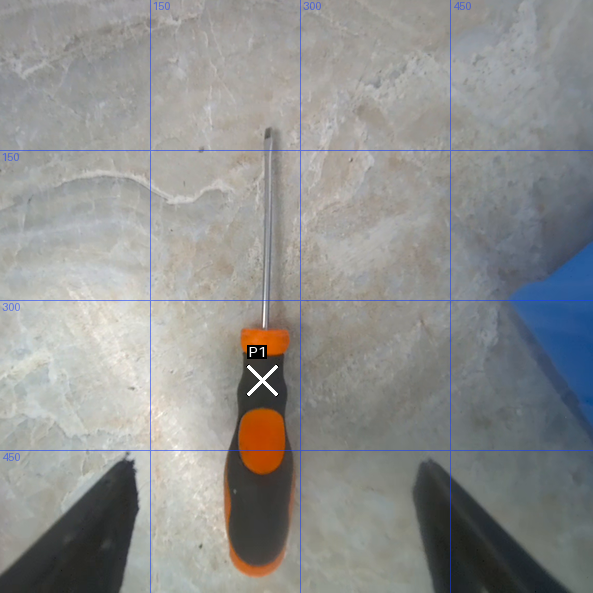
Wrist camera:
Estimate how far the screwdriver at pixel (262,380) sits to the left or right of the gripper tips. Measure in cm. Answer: 0.6 centimeters left.
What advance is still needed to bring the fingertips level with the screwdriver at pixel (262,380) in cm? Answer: 3.9 centimeters.
